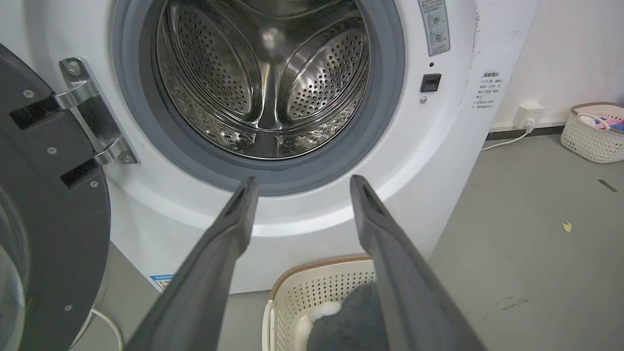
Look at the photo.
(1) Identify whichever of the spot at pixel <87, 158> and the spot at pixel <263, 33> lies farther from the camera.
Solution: The spot at pixel <263, 33>
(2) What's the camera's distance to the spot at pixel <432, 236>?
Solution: 46.9 cm
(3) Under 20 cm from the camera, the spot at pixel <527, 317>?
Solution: Nope
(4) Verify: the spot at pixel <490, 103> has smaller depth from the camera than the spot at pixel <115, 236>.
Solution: Yep
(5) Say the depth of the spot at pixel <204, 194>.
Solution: 38.0 cm
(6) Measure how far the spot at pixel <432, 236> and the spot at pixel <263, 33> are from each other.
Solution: 60.3 cm
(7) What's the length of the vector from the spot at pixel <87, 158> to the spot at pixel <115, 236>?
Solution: 19.2 cm
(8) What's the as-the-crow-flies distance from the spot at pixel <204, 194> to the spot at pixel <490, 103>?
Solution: 42.8 cm
